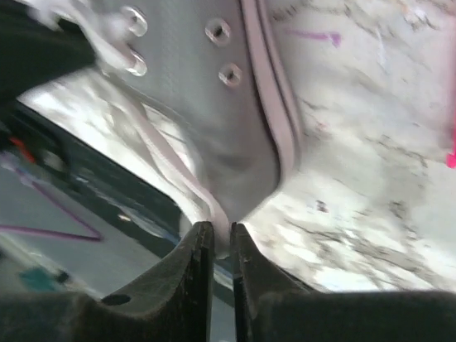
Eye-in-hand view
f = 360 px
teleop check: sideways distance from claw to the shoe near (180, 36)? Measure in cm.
1.5 cm left.

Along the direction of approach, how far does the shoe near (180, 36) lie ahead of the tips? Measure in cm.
4.7 cm ahead.

